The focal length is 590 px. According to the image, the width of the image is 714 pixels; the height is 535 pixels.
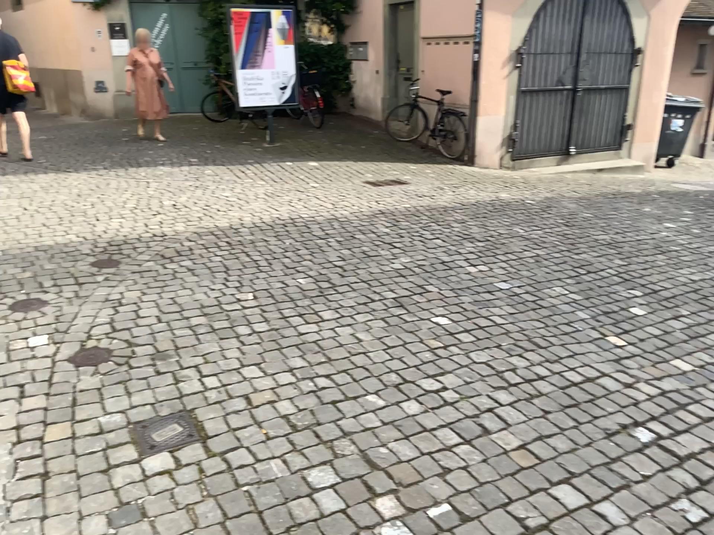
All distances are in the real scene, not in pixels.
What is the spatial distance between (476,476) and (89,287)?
2663 millimetres

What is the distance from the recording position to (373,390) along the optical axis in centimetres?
262

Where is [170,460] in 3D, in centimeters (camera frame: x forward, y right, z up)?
(212, -65, -69)

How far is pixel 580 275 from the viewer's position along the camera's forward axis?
4.27m

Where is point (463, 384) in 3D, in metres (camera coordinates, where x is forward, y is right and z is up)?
(2.70, 0.51, -0.53)

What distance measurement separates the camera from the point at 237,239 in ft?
15.3

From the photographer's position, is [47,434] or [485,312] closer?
[47,434]

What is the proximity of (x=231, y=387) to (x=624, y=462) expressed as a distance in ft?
5.26

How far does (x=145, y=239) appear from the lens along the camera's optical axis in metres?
4.58

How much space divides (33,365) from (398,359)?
5.61 ft

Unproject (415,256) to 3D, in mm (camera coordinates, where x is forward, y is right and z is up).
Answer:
(4508, 491, 87)

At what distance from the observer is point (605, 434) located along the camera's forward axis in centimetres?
238

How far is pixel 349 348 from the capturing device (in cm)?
300

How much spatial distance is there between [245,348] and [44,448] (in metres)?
1.02

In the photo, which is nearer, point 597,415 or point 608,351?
point 597,415

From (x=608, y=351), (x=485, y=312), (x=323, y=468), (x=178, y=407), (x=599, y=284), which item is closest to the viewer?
(x=323, y=468)

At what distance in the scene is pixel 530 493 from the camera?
2.03 meters

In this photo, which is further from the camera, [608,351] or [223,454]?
[608,351]

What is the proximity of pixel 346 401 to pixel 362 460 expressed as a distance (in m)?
0.40

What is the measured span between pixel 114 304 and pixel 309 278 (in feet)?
3.99

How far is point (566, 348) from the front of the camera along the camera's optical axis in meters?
3.13

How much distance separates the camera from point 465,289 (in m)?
3.88

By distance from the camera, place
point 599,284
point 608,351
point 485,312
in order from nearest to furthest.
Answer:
point 608,351 → point 485,312 → point 599,284
